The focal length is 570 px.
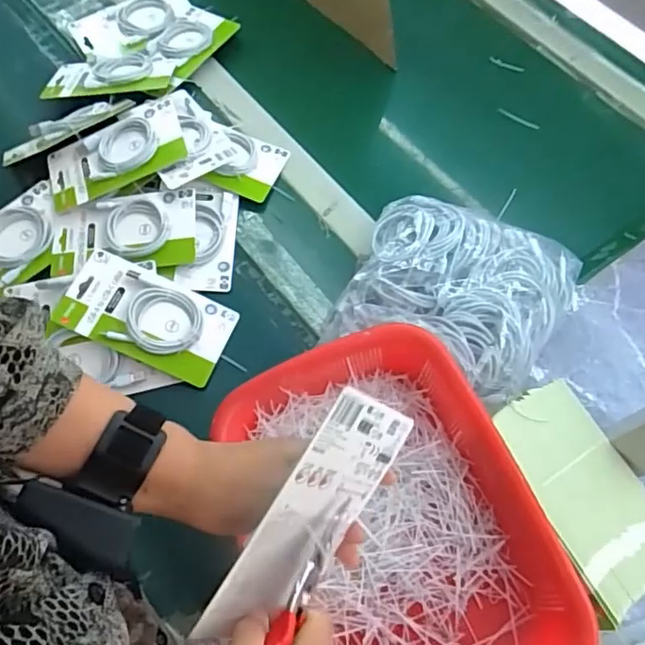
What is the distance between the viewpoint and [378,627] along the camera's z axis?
0.516 meters

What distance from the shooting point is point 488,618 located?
20.39 inches

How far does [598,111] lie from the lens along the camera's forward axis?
2.926 feet

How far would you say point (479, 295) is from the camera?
0.595 m

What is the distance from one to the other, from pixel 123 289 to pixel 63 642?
0.432 meters

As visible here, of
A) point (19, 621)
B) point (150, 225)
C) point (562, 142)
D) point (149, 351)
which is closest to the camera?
point (19, 621)

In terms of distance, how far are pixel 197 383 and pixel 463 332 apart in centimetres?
29.2

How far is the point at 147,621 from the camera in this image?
1.302 ft

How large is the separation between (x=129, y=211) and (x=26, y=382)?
41.5cm

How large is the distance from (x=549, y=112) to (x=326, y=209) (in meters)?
0.449

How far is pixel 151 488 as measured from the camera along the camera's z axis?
0.358 meters

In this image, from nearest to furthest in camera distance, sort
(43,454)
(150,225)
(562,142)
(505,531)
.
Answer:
(43,454) < (505,531) < (150,225) < (562,142)

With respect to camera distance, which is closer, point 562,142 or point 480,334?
point 480,334

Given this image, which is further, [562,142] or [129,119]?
[562,142]

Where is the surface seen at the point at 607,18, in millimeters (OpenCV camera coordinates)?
(413, -440, 828)

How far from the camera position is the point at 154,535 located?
1.927ft

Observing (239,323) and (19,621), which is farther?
(239,323)

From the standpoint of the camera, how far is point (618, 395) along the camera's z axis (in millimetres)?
639

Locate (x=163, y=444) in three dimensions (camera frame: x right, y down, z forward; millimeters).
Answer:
(-99, 76, 358)

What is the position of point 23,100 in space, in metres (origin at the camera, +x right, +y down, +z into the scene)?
(-0.428, -0.318, 0.819)

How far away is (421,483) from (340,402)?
0.240m

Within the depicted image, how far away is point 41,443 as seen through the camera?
1.104 feet

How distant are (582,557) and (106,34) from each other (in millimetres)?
915
